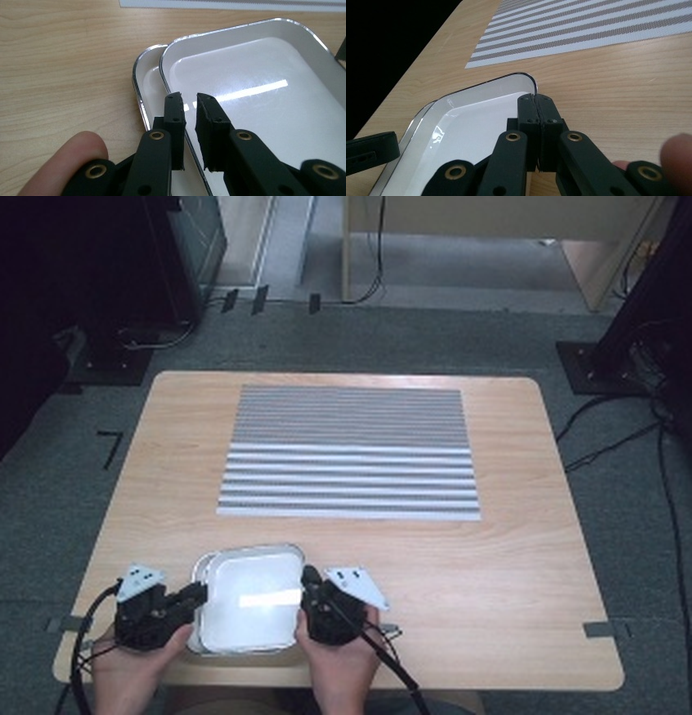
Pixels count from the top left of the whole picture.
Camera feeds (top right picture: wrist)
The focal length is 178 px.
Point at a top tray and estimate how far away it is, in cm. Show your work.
Pixel: (480, 123)
Edge pixels: (381, 173), (536, 87)
Apparent size = √((536 - 381)² + (173 - 87)²) = 177 px
Actual size ≈ 17.4 cm
Depth = focal length · actual size / apparent size = 178 · 17.4 / 177 = 17.5 cm
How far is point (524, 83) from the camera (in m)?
0.179
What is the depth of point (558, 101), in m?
0.174
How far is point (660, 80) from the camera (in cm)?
14.5
